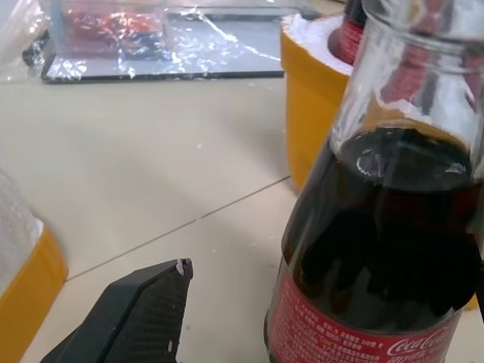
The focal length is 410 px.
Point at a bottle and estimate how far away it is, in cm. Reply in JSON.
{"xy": [383, 239], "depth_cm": 8.1}
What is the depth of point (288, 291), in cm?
10.1
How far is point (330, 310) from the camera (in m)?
0.091
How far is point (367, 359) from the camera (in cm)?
9.5
